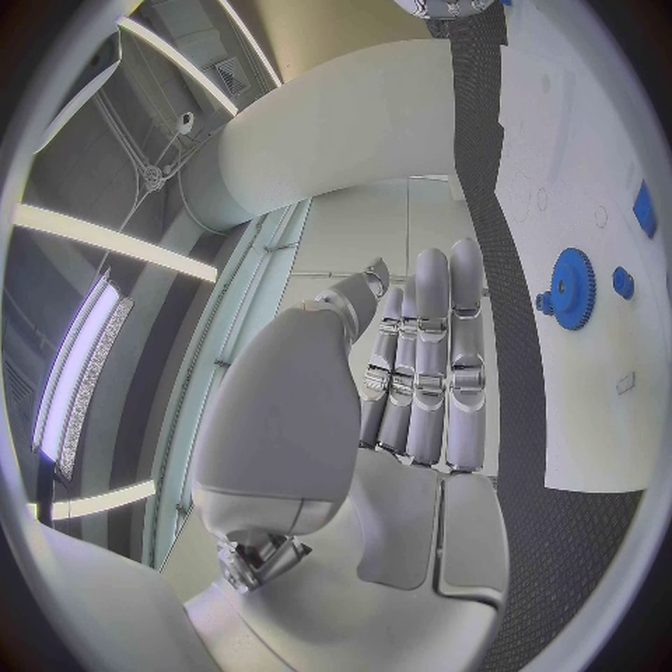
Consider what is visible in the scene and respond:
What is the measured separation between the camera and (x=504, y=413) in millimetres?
249

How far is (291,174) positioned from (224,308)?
1170 mm

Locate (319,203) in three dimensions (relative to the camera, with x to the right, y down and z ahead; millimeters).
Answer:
(-187, -1045, 1674)

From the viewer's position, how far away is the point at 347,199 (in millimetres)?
1557

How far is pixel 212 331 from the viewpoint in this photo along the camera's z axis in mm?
1563

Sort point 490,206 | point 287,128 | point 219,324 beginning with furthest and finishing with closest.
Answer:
point 219,324
point 287,128
point 490,206

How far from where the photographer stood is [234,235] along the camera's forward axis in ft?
5.506

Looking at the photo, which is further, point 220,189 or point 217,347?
point 217,347

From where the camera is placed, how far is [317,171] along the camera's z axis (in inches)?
42.75

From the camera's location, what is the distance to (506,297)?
25.7 centimetres

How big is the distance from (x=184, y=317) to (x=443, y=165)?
231.5cm

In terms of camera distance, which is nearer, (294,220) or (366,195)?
(366,195)

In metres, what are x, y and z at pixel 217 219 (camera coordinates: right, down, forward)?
(-1.205, -0.948, 1.532)

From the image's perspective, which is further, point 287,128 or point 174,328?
point 174,328

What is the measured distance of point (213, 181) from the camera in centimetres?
120.3

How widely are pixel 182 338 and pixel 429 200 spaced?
7.662 ft

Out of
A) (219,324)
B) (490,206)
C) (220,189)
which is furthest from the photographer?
(219,324)

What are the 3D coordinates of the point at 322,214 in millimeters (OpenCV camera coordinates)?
(-151, -904, 1607)

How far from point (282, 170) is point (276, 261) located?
86.1 cm

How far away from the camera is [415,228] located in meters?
1.231

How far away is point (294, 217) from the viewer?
1.998 m

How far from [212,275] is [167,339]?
76.4cm

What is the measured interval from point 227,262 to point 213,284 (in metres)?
0.214
